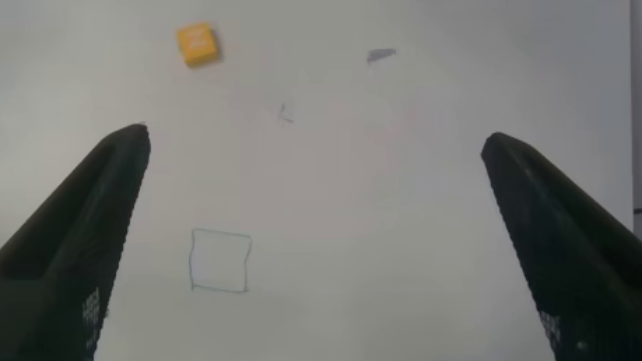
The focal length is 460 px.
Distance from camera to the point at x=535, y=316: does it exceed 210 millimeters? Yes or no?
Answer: yes
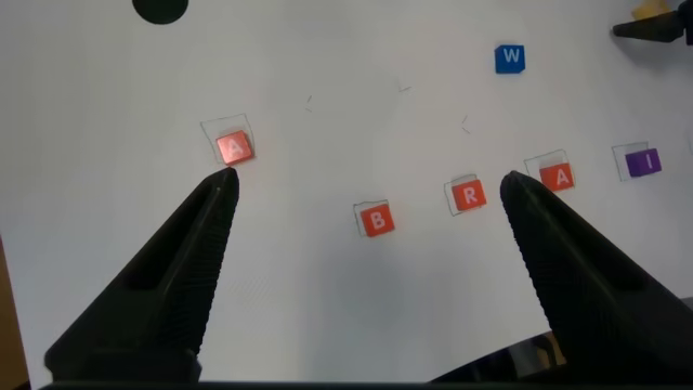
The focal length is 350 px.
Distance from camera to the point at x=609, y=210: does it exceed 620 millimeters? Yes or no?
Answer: no
